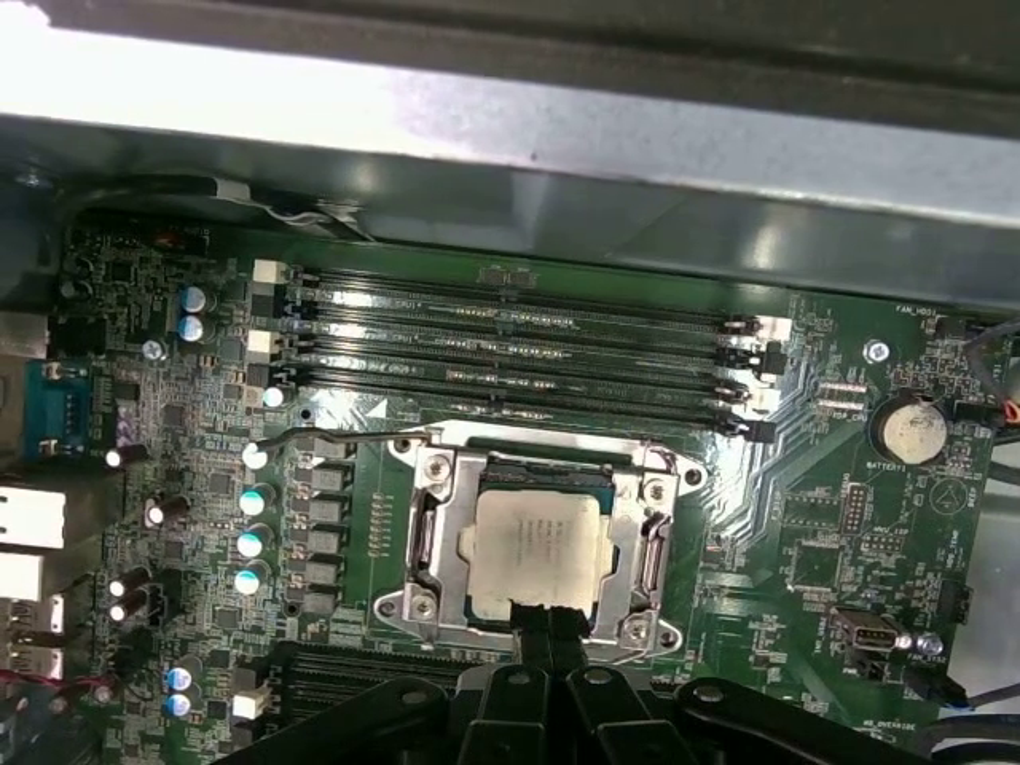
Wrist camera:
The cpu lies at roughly 202 mm from the camera.
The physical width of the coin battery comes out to 23 mm.
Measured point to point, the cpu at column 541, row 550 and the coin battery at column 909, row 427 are 124 mm apart.
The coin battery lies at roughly 199 mm from the camera.
